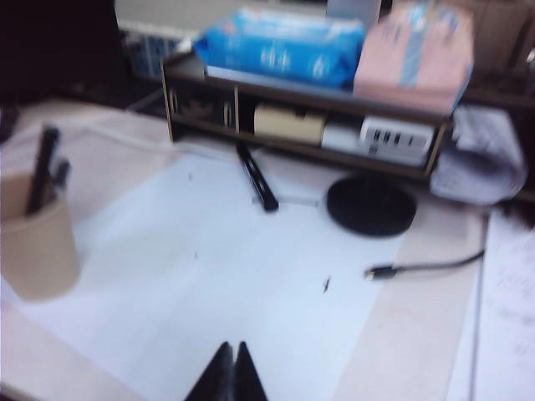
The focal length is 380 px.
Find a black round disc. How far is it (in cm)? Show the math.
Pixel: (369, 205)
Edges: (327, 193), (412, 219)
Span in pixels = √((412 − 327)² + (219 − 193)²) = 89 px
True span ≈ 9.7 cm
Distance = focal length × true span / span in pixels = 380 × 9.7 / 89 = 41.4 cm
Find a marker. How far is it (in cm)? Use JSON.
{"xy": [270, 204], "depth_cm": 44.0}
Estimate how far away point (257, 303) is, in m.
0.33
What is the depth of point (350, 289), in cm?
35.0
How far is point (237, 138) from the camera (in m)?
0.58
